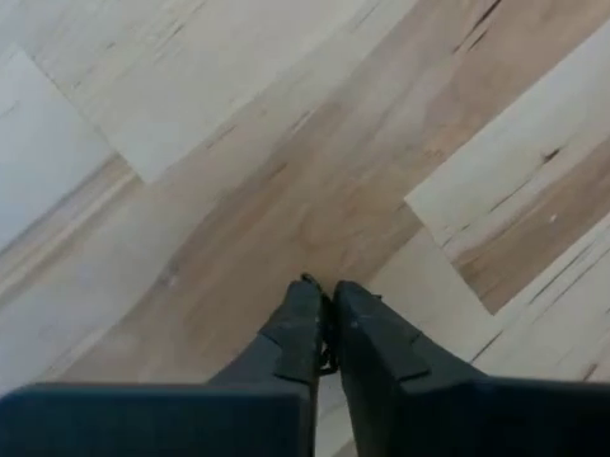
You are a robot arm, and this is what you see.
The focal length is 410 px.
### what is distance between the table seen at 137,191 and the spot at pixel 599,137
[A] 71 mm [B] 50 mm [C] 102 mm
[C]

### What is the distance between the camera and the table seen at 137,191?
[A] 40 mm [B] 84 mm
[B]

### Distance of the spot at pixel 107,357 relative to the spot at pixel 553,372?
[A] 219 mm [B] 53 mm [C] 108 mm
[C]

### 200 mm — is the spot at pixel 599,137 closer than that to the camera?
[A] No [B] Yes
[B]

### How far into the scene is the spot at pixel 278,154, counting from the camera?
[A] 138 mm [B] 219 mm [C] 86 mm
[C]

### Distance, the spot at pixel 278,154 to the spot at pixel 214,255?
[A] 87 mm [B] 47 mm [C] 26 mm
[C]

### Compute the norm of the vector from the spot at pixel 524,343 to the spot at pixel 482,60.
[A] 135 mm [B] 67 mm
[B]

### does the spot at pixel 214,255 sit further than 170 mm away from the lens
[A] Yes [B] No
[B]

